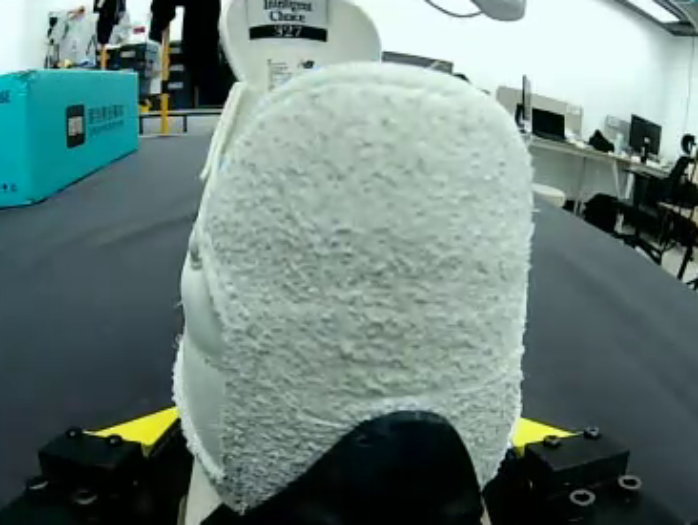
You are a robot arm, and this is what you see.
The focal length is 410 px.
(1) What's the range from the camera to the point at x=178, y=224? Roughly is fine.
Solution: About 0.3 m.
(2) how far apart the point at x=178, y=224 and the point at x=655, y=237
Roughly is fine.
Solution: The distance is about 3.7 m.
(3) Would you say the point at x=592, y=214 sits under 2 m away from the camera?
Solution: no
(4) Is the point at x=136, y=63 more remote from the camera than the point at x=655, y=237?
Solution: no
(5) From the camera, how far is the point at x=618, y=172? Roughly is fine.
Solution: Its depth is about 3.3 m.
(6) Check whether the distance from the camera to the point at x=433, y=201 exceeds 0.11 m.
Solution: no
